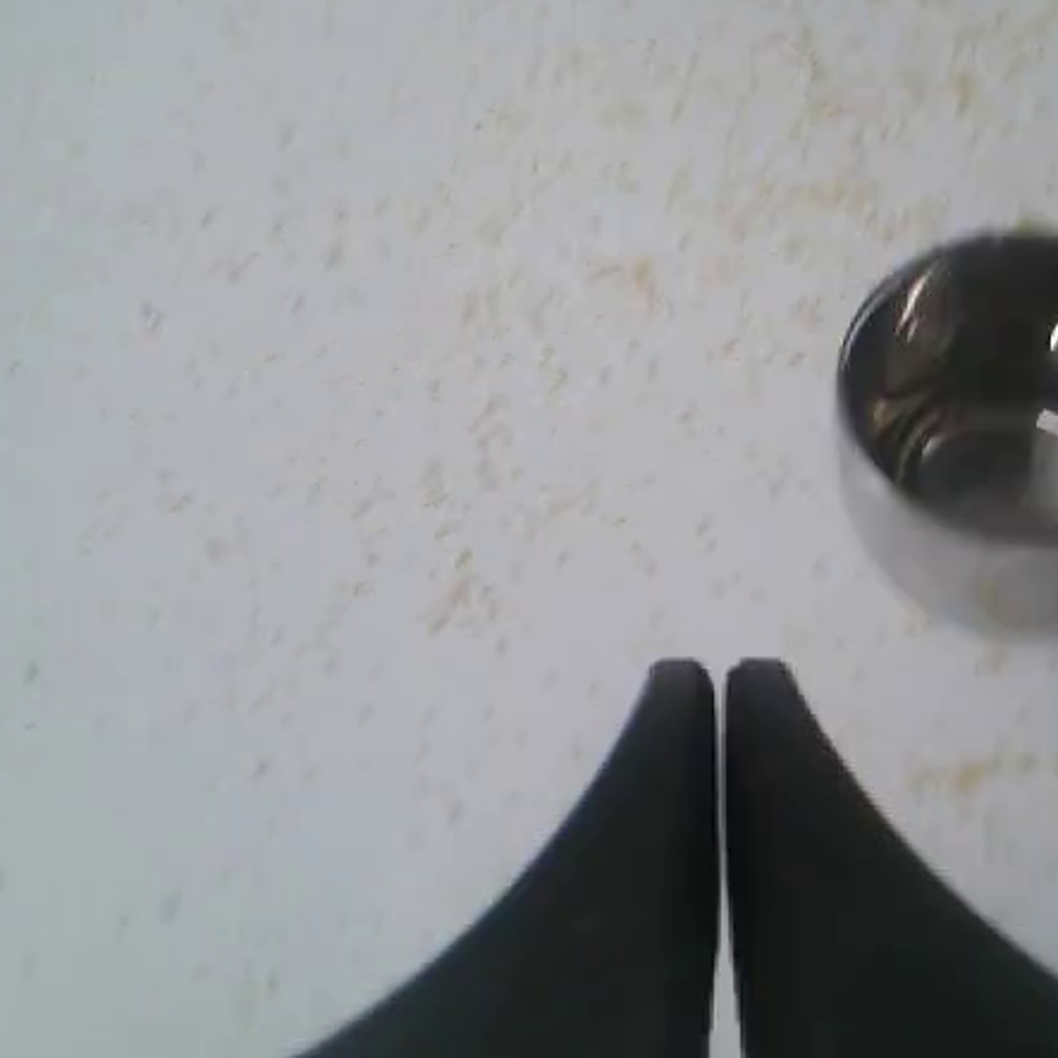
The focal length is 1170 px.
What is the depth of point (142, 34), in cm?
41.7
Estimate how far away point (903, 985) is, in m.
0.065
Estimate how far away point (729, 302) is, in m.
0.318
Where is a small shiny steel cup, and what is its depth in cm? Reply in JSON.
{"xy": [1032, 402], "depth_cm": 25.7}
